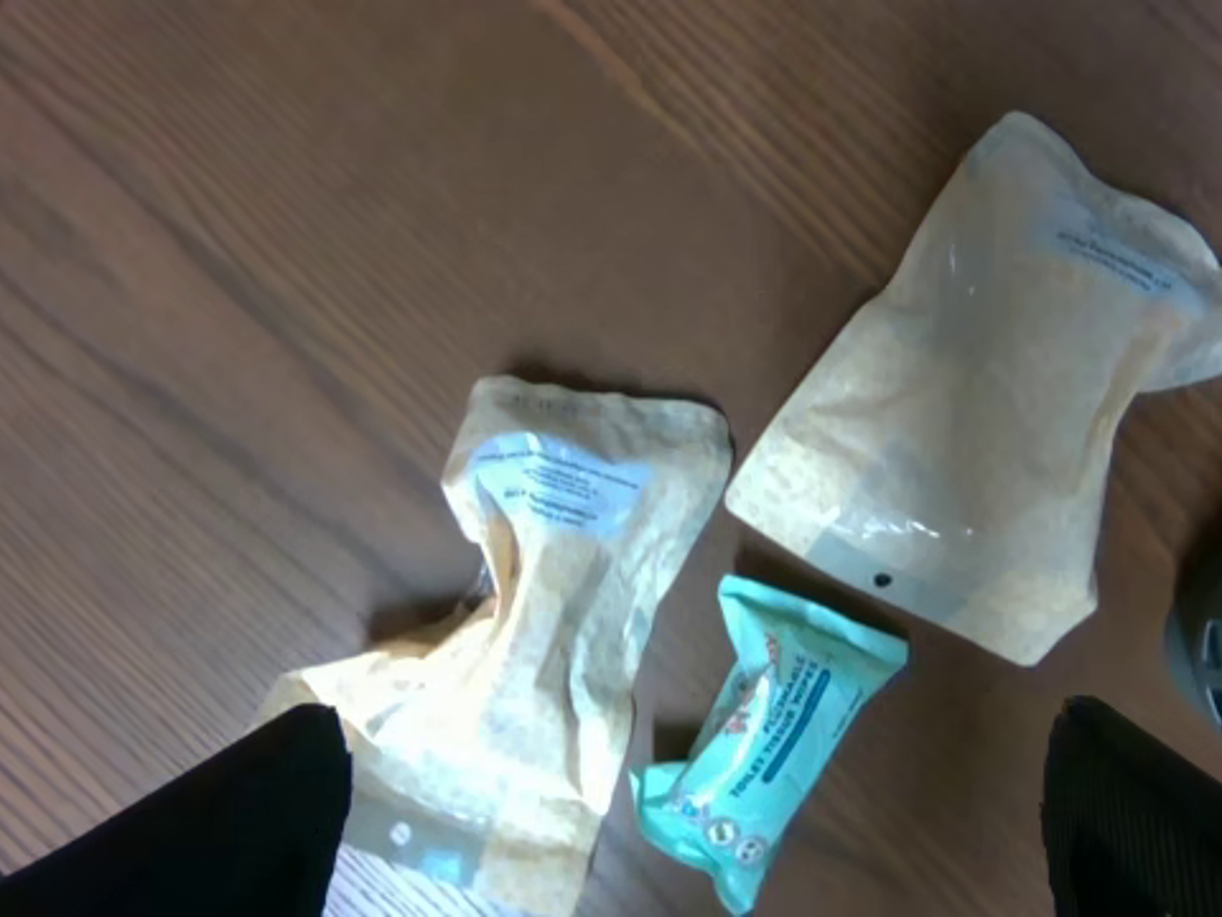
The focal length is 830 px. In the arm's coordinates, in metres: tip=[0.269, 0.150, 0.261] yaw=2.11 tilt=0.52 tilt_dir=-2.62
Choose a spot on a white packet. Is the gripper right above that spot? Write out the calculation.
White packet: at (1062, 304)
Going straight down, the gripper lands at: (636, 579)
Offset right in the picture ≈ 0.168 m
Offset up in the picture ≈ 0.113 m
Picture right, in the arm's axes = (cos(yaw), sin(yaw)) = (cos(2.11), sin(2.11)) = (-0.513, 0.858)
Picture up, in the arm's axes = (-sin(yaw), cos(yaw)) = (-0.858, -0.513)
Move = offset right × picture right + offset up × picture up = 0.168 × (-0.513, 0.858) + 0.113 × (-0.858, -0.513) = (-0.183, 0.086) m
Goal = tip + move = (0.269, 0.150) + (-0.183, 0.086) = (0.086, 0.236) m
Length of the move = √((-0.183)² + 0.086²) = 0.202 m
Lined up (within 0.02 m)? 0.202 ≥ 0.02, so no
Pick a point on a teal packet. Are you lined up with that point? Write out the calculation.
Teal packet: at (719, 801)
Going straight down, the gripper lands at: (636, 579)
Offset right in the picture ≈ 0.033 m
Offset up in the picture ≈ -0.084 m
Picture right, in the arm's axes = (cos(yaw), sin(yaw)) = (cos(2.11), sin(2.11)) = (-0.513, 0.858)
Picture up, in the arm's axes = (-sin(yaw), cos(yaw)) = (-0.858, -0.513)
Move = offset right × picture right + offset up × picture up = 0.033 × (-0.513, 0.858) + (-0.084) × (-0.858, -0.513) = (0.055, 0.071) m
Goal = tip + move = (0.269, 0.150) + (0.055, 0.071) = (0.324, 0.221) m
Length of the move = √(0.055² + 0.071²) = 0.090 m
Lined up (within 0.02 m)? 0.090 ≥ 0.02, so no
